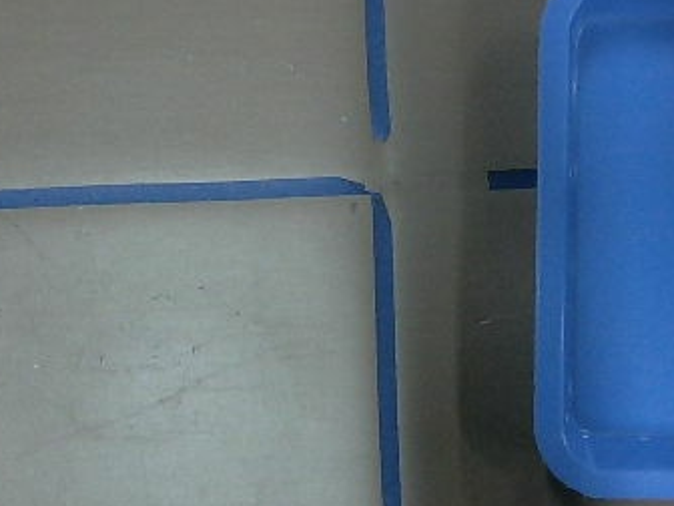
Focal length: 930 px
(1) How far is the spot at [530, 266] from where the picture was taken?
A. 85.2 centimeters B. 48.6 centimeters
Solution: B.
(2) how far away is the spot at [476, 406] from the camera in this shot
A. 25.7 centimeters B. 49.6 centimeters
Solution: B.
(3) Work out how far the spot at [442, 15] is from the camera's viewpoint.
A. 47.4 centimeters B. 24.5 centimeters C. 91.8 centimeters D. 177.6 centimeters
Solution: A.
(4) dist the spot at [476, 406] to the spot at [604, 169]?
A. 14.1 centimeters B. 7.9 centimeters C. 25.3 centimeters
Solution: A.
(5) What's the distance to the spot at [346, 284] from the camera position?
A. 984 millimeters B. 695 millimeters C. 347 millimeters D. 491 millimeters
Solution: D.
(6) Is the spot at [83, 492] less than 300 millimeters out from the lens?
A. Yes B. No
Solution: B.
